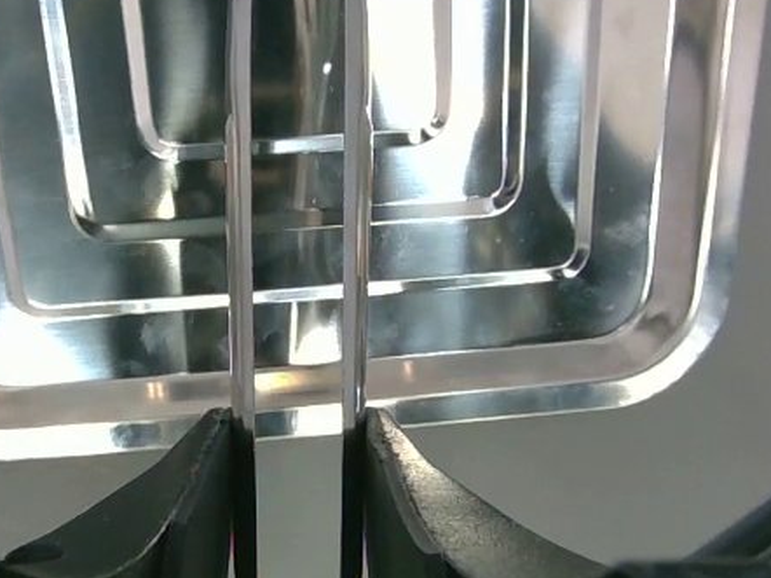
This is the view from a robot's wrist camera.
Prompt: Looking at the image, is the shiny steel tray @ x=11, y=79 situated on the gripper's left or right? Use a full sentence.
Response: To center on the shiny steel tray @ x=11, y=79, the arm must translate left.

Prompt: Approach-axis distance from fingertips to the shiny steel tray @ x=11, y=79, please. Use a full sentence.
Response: In the gripper's forward direction, the gap from the tips to the shiny steel tray @ x=11, y=79 measures 9.2 centimeters.

